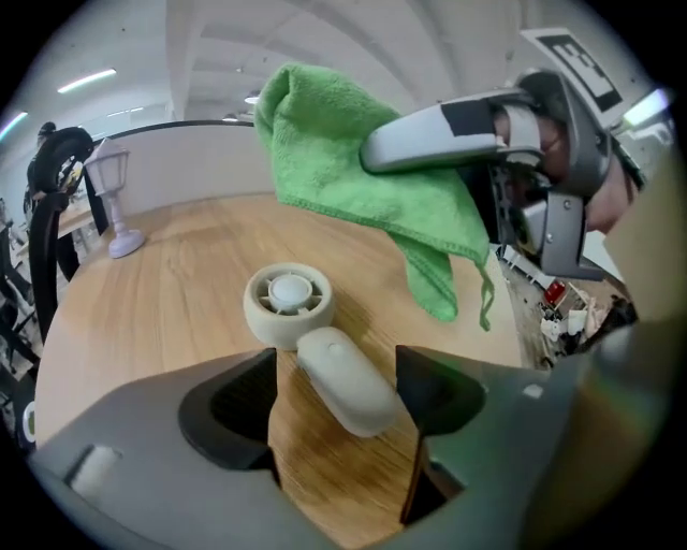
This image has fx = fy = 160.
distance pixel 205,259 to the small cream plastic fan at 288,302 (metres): 0.181
